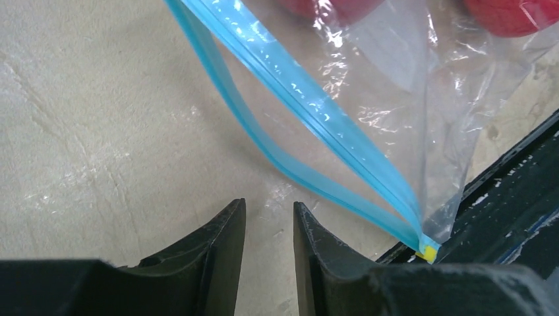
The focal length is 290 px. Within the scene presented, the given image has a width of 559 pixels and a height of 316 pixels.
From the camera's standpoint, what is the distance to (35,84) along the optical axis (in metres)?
0.14

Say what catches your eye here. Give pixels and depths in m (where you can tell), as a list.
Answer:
- zip strip (310,108)
- yellow end stop (428,251): 0.204 m

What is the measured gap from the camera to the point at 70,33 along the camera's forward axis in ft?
0.46

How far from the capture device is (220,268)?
0.266 feet

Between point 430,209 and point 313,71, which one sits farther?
point 430,209

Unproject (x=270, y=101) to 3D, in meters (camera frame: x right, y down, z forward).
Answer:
(-0.008, -0.036, 0.176)

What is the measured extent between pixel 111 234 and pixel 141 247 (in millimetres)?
17

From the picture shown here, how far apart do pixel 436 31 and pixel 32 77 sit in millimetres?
255

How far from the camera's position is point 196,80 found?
0.16 metres

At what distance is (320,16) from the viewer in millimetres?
179

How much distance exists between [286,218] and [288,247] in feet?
0.07

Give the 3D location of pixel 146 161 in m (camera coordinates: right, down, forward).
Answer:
(-0.075, 0.001, 0.154)

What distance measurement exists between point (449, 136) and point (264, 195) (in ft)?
0.52

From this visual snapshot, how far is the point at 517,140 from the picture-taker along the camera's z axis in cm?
25.3

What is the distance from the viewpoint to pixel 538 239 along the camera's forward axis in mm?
258

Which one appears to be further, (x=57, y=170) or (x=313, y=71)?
(x=313, y=71)

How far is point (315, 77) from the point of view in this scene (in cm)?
18.3

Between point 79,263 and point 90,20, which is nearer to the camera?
point 79,263
